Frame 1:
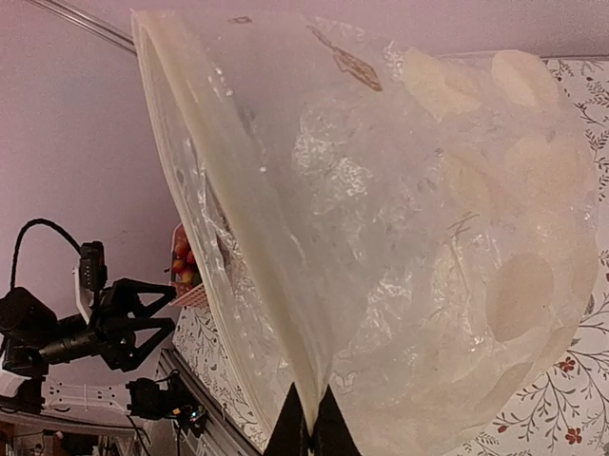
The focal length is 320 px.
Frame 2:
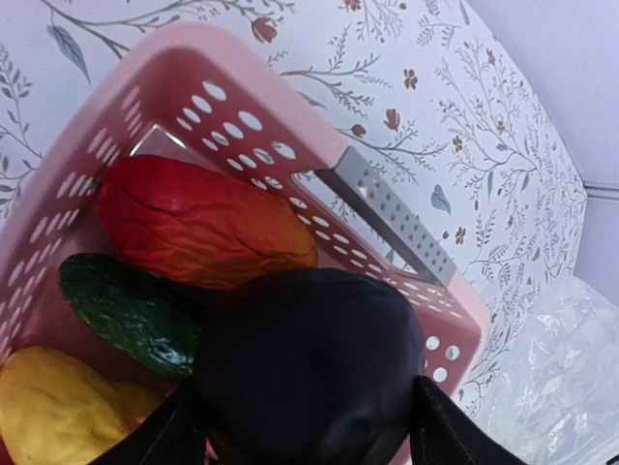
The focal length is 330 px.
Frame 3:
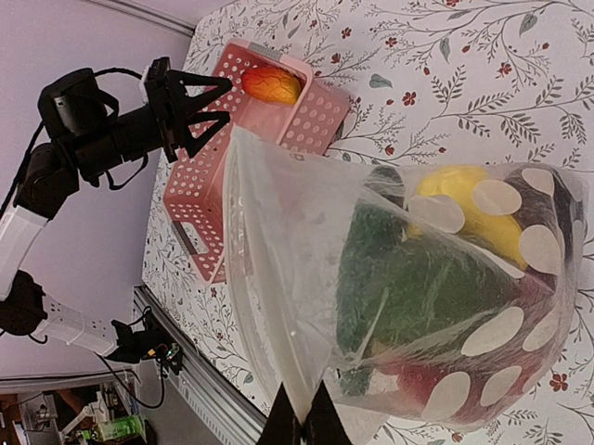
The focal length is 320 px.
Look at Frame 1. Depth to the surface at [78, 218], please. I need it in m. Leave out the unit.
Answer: 0.647
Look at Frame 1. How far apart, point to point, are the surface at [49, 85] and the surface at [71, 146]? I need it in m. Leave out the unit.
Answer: 0.169
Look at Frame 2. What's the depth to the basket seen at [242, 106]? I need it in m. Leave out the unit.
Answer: 0.093
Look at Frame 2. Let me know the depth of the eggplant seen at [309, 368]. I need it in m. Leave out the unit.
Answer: 0.071
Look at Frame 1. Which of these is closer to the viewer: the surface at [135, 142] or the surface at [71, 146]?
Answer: surface at [71, 146]
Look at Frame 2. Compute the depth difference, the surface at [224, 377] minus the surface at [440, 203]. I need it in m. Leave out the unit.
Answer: -0.178
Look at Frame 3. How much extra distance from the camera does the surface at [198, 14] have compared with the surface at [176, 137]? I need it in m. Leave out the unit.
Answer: 0.300
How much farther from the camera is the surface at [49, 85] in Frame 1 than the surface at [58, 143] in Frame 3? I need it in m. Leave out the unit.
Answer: 0.280
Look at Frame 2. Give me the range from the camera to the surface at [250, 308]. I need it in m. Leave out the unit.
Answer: 0.083
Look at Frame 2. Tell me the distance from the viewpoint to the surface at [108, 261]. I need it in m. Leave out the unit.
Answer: 0.113
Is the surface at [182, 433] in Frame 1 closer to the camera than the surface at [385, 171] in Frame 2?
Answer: No.
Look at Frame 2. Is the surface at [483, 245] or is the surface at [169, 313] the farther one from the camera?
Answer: surface at [483, 245]
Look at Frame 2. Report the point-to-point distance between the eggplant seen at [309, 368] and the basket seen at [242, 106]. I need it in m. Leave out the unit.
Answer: 0.074
